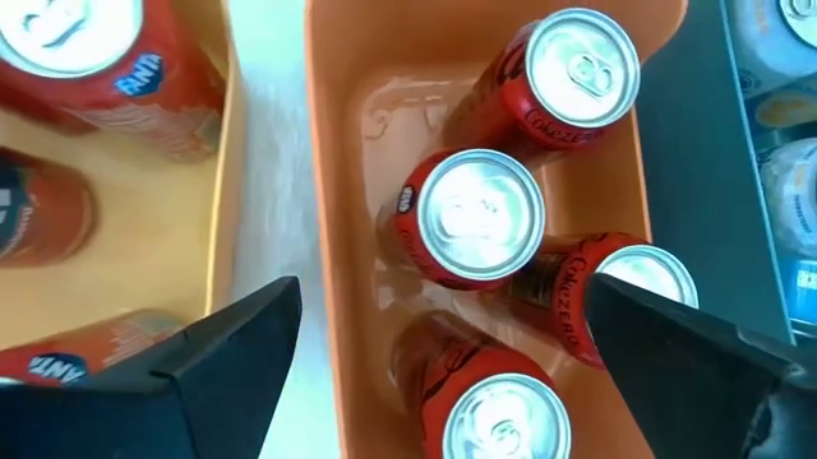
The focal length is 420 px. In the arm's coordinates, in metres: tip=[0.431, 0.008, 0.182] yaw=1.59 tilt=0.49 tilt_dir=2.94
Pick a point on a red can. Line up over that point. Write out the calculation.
Red can: pixel (562, 77)
Going straight down, the gripper lands at: (395, 288)
Error right in the image ≈ 0.061 m
Error up in the image ≈ 0.093 m
Image right, in the arm's axes = (cos(yaw), sin(yaw)) = (cos(1.59), sin(1.59)) = (-0.019, 1.000)
Image up, in the arm's axes = (-sin(yaw), cos(yaw)) = (-1.000, -0.019)
Move = error right · image right + error up · image up = 0.061 · (-0.019, 1.000) + 0.093 · (-1.000, -0.019) = (-0.094, 0.059) m
New position = tip + move = (0.431, 0.008) + (-0.094, 0.059) = (0.337, 0.067) m
Length of the move = √((-0.094)² + 0.059²) = 0.111 m
Lined up to begin with (within 0.02 m)? 0.111 ≥ 0.02, so no
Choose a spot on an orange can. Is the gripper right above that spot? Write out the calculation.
Orange can: pixel (96, 58)
Going straight down, the gripper lands at: (395, 288)
Error right in the image ≈ -0.119 m
Error up in the image ≈ 0.084 m
Image right, in the arm's axes = (cos(yaw), sin(yaw)) = (cos(1.59), sin(1.59)) = (-0.019, 1.000)
Image up, in the arm's axes = (-sin(yaw), cos(yaw)) = (-1.000, -0.019)
Move = error right · image right + error up · image up = -0.119 · (-0.019, 1.000) + 0.084 · (-1.000, -0.019) = (-0.082, -0.121) m
New position = tip + move = (0.431, 0.008) + (-0.082, -0.121) = (0.349, -0.113) m
Length of the move = √((-0.082)² + (-0.121)²) = 0.146 m
Lined up (within 0.02 m)? 0.146 ≥ 0.02, so no
